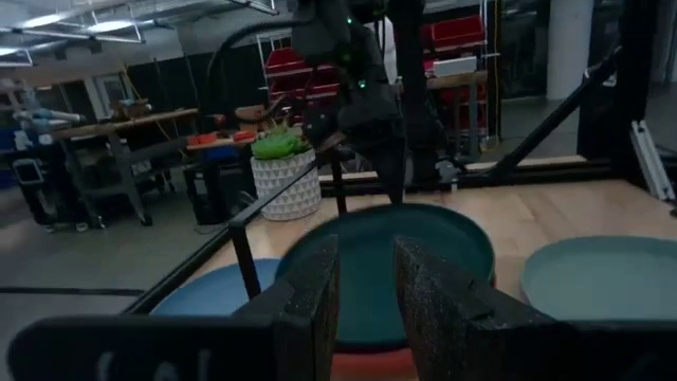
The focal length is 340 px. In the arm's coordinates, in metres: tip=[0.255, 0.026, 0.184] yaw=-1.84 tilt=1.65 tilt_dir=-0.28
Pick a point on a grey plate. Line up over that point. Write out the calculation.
Grey plate: pixel (596, 278)
Going straight down, the gripper lands: below the image
Offset right in the image ≈ 0.217 m
Offset up in the image ≈ 0.191 m
Image right, in the arm's axes = (cos(yaw), sin(yaw)) = (cos(-1.84), sin(-1.84)) = (-0.266, -0.964)
Image up, in the arm's axes = (-sin(yaw), cos(yaw)) = (0.964, -0.266)
Move = offset right · image right + offset up · image up = 0.217 · (-0.266, -0.964) + 0.191 · (0.964, -0.266) = (0.126, -0.260) m
Target = tip + move = (0.255, 0.026) + (0.126, -0.260) = (0.381, -0.234) m
Distance to move = √(0.126² + (-0.260)²) = 0.289 m
Already lined up (within 0.02 m)? 0.289 ≥ 0.02, so no
